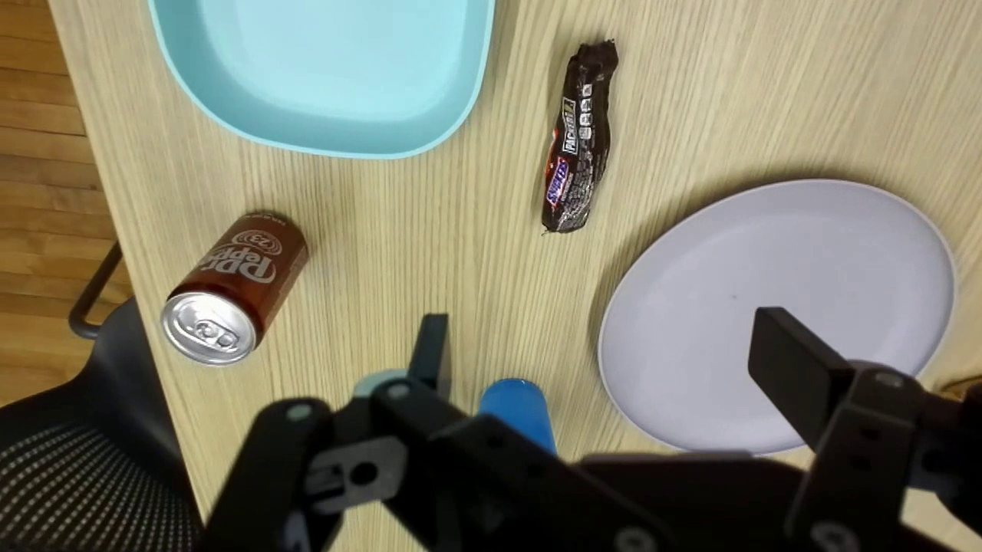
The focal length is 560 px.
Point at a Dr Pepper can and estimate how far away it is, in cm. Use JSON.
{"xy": [239, 279], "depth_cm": 33.1}
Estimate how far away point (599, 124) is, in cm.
34.2
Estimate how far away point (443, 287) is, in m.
0.432
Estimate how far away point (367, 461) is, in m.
0.106
